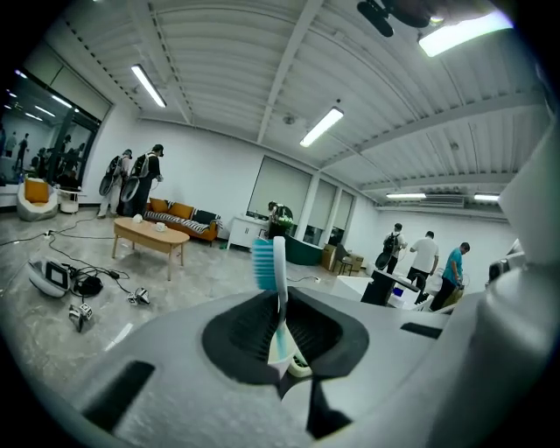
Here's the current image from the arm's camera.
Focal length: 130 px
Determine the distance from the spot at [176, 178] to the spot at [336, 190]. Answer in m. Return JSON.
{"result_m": 4.88}

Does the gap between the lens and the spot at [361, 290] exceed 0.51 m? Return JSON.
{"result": true}

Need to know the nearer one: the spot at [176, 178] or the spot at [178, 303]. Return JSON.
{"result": "spot at [178, 303]"}

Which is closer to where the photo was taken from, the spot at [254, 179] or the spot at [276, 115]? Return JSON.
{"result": "spot at [276, 115]"}

